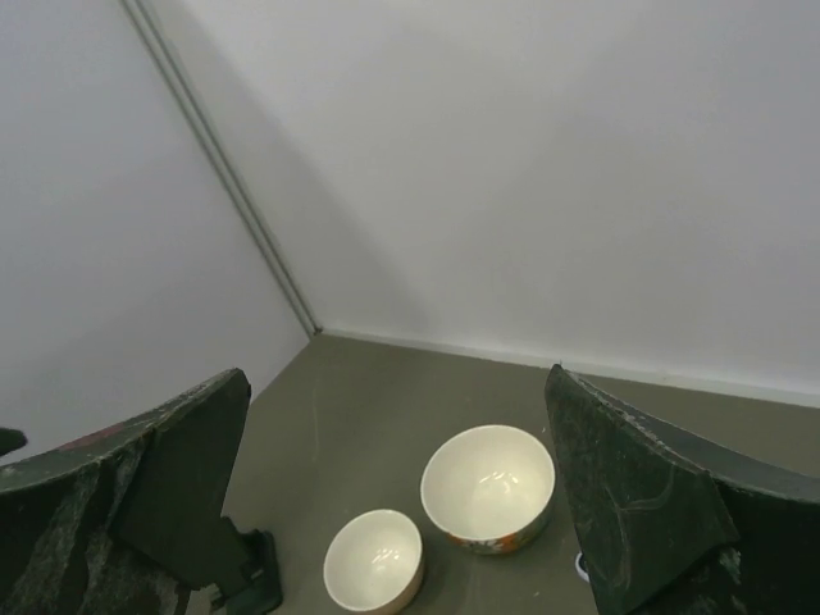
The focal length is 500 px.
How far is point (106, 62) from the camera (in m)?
0.774
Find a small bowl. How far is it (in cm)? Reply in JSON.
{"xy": [488, 483], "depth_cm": 63.2}
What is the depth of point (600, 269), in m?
0.673
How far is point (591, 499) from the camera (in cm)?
11.3
